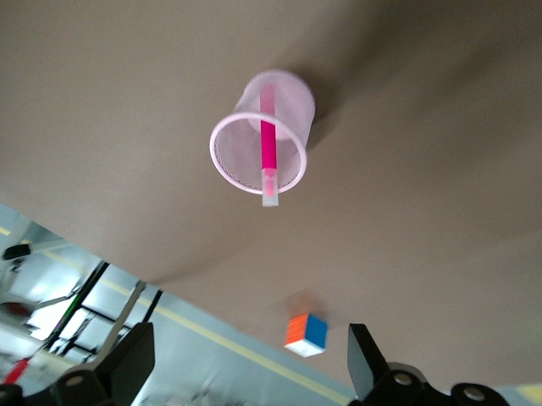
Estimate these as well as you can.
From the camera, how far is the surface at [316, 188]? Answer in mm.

Approximately 428 millimeters.

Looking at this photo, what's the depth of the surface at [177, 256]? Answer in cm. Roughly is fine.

Approximately 61 centimeters.

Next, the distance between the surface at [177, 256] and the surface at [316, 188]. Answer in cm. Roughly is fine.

Approximately 32 centimeters.

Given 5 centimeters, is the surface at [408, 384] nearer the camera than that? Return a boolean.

False

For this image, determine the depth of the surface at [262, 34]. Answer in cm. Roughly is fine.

Approximately 31 centimeters.

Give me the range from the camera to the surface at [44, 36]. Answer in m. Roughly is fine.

Approximately 0.35 meters.

